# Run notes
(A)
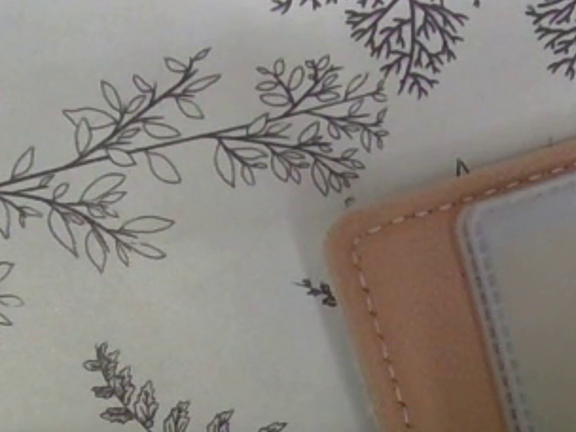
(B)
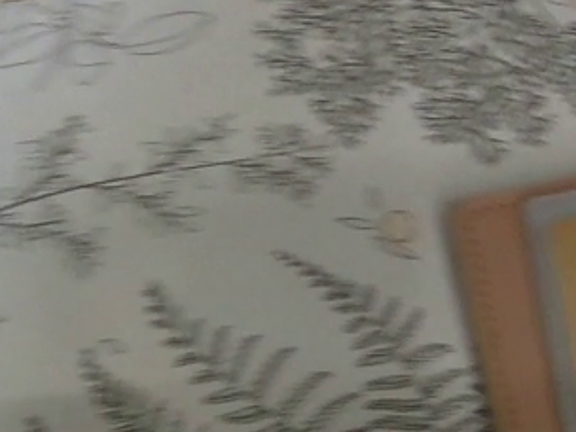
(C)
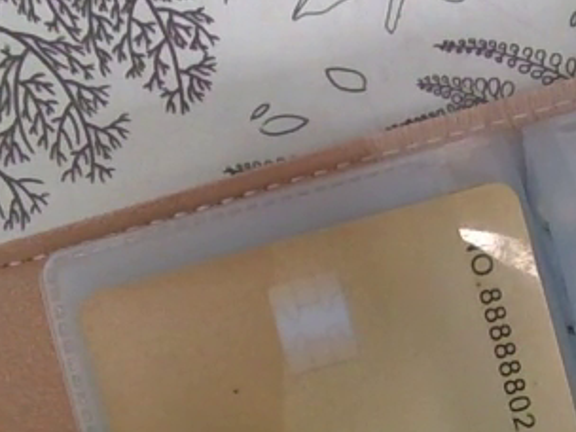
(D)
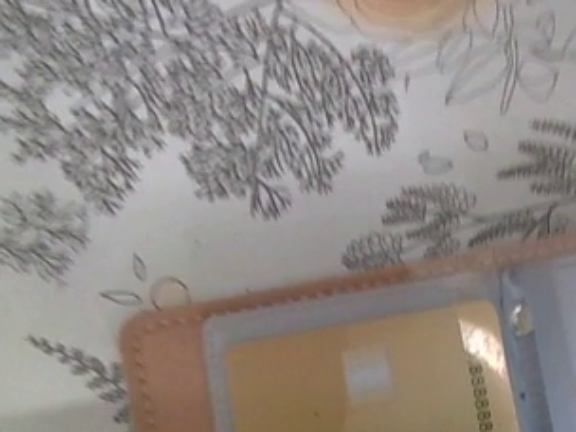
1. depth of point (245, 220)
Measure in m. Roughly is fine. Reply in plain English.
It's roughly 0.15 m from the lens.
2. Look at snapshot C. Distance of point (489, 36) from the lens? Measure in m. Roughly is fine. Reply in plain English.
0.10 m.
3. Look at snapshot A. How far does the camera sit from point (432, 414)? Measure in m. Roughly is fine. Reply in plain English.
Maybe 0.10 m.
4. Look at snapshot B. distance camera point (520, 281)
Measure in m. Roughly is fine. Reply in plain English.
Roughly 0.16 m.
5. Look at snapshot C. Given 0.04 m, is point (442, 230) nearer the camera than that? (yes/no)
No.
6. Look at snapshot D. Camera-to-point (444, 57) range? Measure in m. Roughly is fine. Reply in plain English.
I'd say 0.16 m.
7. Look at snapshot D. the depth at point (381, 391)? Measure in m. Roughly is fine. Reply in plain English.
The depth is 0.14 m.
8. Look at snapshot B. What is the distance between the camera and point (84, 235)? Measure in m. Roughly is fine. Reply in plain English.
Estimated at 0.16 m.
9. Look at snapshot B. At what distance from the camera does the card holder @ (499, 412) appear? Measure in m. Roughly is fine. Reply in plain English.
I'd say 0.16 m.
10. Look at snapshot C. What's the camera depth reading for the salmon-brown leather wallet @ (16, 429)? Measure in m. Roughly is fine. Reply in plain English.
The camera is 0.09 m from the salmon-brown leather wallet @ (16, 429).
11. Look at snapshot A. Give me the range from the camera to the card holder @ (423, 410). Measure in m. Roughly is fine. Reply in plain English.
The depth is 0.10 m.
